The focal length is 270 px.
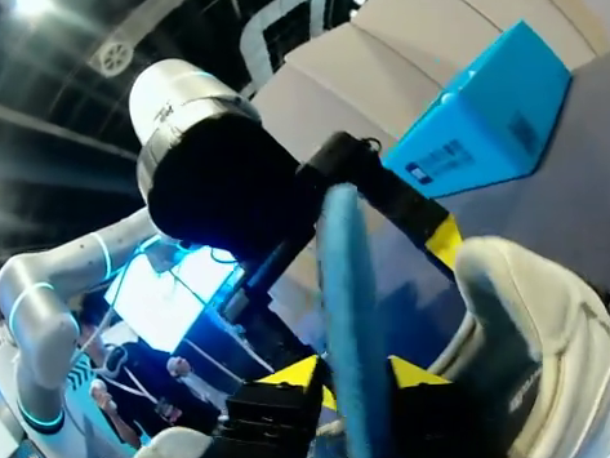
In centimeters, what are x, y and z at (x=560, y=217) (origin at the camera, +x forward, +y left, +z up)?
(16.5, -22.8, 1.9)

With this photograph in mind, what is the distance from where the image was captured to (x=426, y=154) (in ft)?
1.39

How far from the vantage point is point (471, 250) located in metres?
0.07

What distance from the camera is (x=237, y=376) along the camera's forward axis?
171.5 cm

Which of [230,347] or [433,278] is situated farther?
[230,347]

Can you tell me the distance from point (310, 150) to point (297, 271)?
868 mm

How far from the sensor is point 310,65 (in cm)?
168.9

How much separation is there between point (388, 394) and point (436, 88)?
233.6 centimetres

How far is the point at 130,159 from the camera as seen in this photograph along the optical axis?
15.110 ft

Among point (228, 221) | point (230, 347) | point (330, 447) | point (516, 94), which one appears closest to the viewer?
point (330, 447)

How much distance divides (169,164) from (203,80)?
0.14 m

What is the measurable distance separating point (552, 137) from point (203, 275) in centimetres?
187.3

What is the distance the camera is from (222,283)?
1770 millimetres

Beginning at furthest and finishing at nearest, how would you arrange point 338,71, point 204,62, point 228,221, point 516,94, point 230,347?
point 204,62
point 230,347
point 338,71
point 516,94
point 228,221

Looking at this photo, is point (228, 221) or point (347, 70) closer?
point (228, 221)

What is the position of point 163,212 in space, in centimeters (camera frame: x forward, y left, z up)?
(11.1, 6.4, 0.9)

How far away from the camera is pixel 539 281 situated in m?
0.05

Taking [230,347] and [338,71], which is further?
[230,347]

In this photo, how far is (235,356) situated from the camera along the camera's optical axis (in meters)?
1.86

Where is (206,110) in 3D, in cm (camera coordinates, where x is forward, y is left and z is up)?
(10.4, 4.4, 5.1)

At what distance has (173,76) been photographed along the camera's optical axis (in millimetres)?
206

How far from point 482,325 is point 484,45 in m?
2.46

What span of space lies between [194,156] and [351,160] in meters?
0.08
